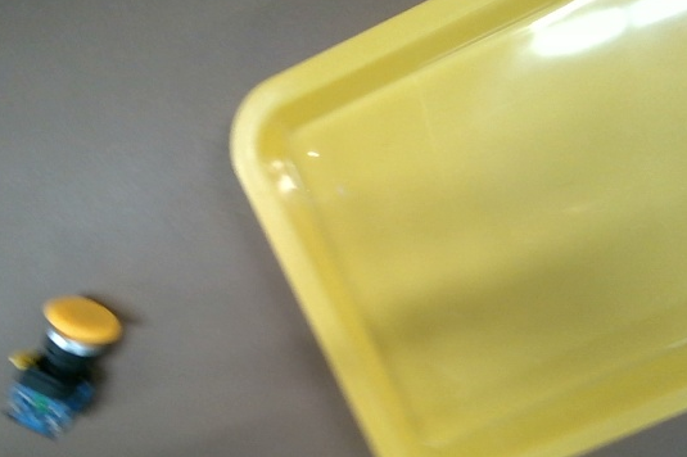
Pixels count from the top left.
After a horizontal flip of this frame, like a selfie preview, where would the yellow button seen at (78, 319) appear: right or left?
A) left
B) right
B
In an upside-down mirrored copy of this picture, flipped only top to bottom, which half holds the yellow button seen at (78, 319): right or left?
A) right
B) left
B
Pulling the yellow tray seen at (501, 185) toward the side edge of the photo it's closest to: right or left?
A) right
B) left
A
